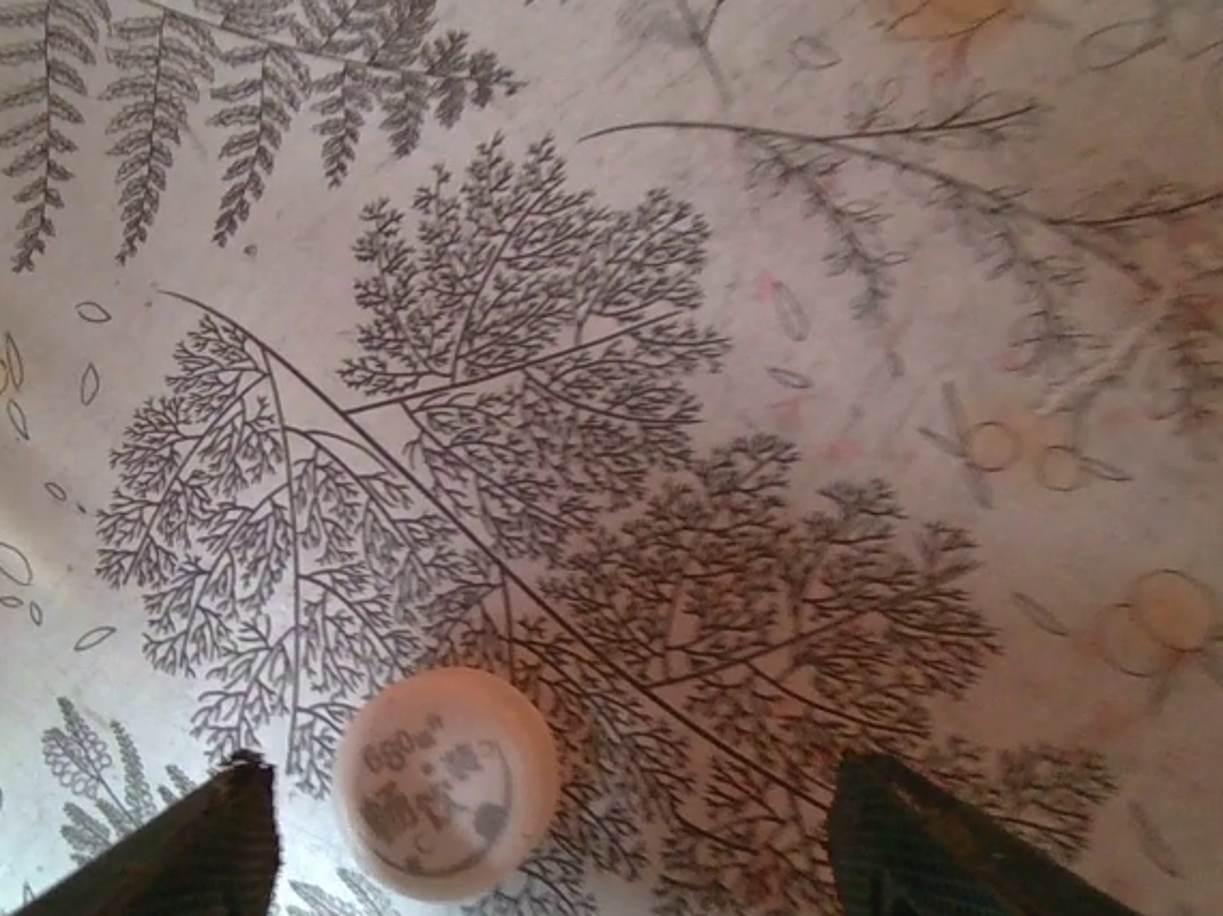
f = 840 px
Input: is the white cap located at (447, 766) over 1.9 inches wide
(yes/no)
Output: no
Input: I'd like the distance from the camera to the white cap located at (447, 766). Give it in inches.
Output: roughly 4.3 inches
